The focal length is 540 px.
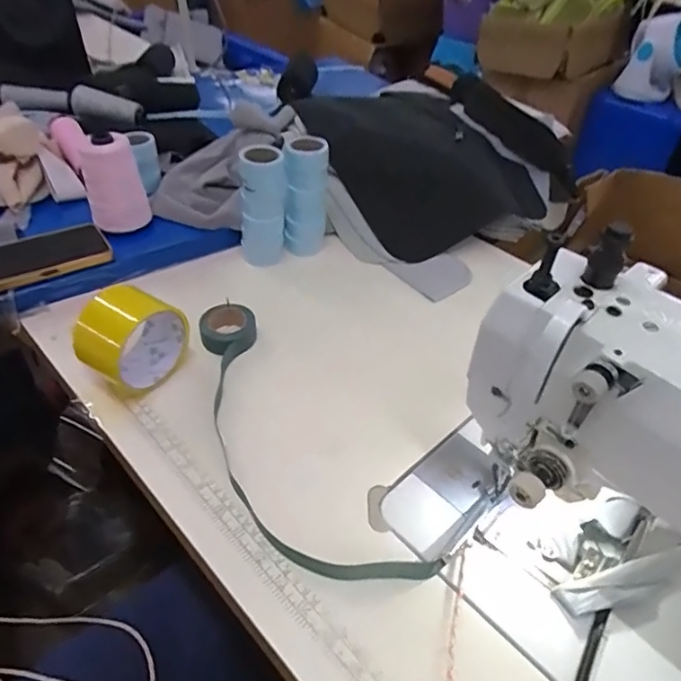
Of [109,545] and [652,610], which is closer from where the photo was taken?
[652,610]

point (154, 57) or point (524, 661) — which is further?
point (154, 57)

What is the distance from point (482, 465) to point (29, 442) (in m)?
0.829

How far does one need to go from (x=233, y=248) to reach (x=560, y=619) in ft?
1.785

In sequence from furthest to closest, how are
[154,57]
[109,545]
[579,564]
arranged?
1. [154,57]
2. [109,545]
3. [579,564]

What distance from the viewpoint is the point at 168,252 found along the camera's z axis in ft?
2.231

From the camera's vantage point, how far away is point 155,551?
92.9 centimetres

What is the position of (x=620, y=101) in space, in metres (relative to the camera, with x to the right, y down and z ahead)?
(1.135, -0.968, 2.204)

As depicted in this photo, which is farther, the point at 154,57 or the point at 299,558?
the point at 154,57

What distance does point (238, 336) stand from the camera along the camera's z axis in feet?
1.838

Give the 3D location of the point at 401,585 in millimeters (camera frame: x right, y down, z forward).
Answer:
(44, 179, 398)

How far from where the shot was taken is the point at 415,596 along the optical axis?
390 mm

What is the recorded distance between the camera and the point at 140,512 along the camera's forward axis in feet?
3.304

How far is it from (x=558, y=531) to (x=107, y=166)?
0.608 meters

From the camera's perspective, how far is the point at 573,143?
94.03 inches

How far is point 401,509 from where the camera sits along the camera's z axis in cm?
44.5

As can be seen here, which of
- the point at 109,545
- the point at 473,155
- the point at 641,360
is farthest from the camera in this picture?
the point at 109,545

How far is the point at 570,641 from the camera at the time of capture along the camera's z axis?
1.227 feet

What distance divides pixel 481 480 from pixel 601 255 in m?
0.236

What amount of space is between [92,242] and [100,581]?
571mm

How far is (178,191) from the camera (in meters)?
0.751

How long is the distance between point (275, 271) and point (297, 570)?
396 millimetres

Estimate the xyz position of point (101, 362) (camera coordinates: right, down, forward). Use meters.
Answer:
(-0.215, 0.020, 0.489)
